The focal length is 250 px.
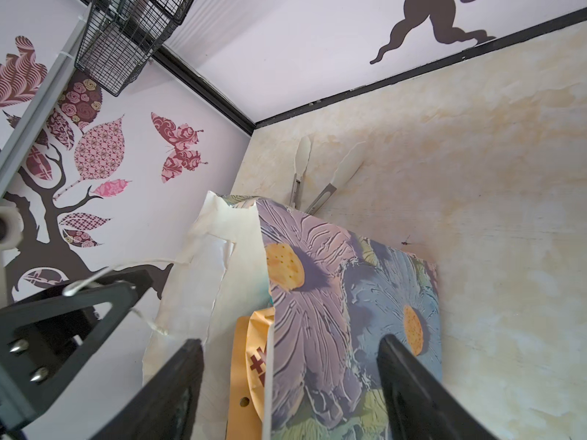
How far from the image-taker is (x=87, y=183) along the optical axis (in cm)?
56.6

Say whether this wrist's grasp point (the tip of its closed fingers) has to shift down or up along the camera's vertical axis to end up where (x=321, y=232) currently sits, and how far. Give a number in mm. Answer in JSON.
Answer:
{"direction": "up", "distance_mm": 38}

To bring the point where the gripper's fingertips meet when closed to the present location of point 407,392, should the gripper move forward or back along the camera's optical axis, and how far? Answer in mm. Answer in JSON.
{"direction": "back", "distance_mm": 21}

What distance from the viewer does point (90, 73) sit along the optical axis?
53.4 centimetres

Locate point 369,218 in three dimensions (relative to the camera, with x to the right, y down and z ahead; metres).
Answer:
(0.122, -0.003, 0.403)

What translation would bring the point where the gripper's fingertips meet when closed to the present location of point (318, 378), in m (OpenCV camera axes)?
(0.016, 0.031, 0.035)

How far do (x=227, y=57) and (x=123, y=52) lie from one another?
243mm

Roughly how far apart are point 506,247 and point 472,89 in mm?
228

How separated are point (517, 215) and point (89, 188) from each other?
78.9 cm

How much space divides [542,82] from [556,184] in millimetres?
134

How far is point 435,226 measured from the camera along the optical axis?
1.093 ft

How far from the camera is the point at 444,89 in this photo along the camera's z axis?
0.39 metres

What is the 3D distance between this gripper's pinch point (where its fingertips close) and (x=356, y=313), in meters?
0.09

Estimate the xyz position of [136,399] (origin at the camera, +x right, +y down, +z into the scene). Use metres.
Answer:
(-0.041, 0.044, 0.066)

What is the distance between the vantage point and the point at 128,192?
2.049 feet

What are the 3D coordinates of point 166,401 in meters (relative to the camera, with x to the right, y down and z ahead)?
(-0.035, 0.047, 0.069)

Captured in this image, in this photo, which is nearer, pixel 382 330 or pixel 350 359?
pixel 350 359

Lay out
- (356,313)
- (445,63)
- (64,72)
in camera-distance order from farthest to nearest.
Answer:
(64,72), (445,63), (356,313)

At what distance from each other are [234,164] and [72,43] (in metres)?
0.46

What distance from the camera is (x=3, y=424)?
0.489 ft

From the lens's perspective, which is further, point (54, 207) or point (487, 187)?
point (54, 207)

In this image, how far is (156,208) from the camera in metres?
0.67

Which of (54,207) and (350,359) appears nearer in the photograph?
(350,359)

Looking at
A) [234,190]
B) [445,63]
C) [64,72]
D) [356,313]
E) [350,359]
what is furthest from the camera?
[234,190]

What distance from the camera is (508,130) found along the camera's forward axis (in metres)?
0.31

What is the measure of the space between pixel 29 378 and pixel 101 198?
0.55m

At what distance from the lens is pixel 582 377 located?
0.22 meters
